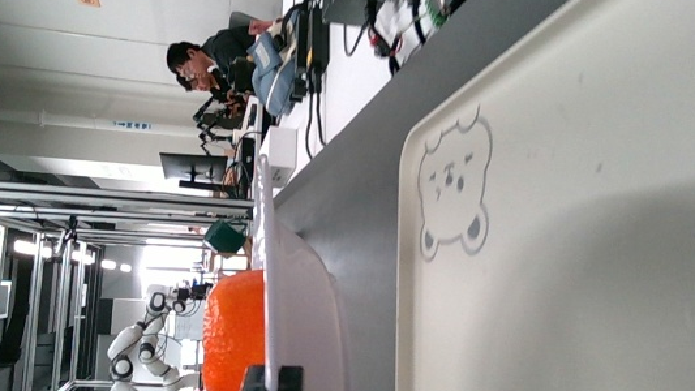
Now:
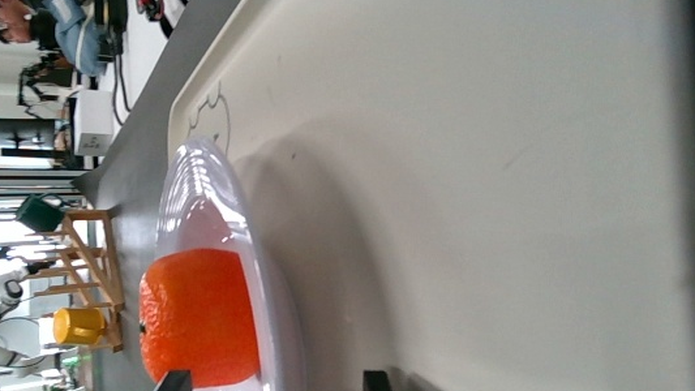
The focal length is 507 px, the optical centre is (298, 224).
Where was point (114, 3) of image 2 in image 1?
[317, 48]
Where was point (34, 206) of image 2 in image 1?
[222, 229]
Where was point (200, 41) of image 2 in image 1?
[443, 73]
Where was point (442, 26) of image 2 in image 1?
out of view
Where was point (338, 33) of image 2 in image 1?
[683, 44]
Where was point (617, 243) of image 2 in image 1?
out of view
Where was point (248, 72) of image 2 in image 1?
[526, 94]
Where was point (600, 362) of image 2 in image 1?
out of view
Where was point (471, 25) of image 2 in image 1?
out of view
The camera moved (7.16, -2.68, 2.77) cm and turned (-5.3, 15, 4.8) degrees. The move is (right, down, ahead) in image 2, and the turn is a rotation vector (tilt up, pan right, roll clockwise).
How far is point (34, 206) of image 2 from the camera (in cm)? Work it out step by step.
Same point in image 1: (222, 229)
Lens distortion: small
Corrected for the turn = (222, 229) rotated by (5.3, -15, -4.8) degrees = (76, 193)
Shift in x = 76 - 34 = 42 px
Pixels from centre = 76 - 298 = -222 px
Depth = (focal length * move right - pixels from centre * move ahead) / shift = (507 * 7.16 - (-222) * 2.77) / 42 = (3630.12 - (-614.94)) / 42 = 4245.06 / 42 = 101.1 cm
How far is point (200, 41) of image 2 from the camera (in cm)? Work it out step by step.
Same point in image 1: (443, 73)
Lens distortion: small
Corrected for the turn = (443, 73) rotated by (5.3, -15, -4.8) degrees = (294, 21)
Shift in x = 294 - 200 = 94 px
Pixels from centre = 294 - 298 = -4 px
Depth = (focal length * move right - pixels from centre * move ahead) / shift = (507 * 7.16 - (-4) * 2.77) / 94 = (3630.12 - (-11.08)) / 94 = 3641.2 / 94 = 38.7 cm
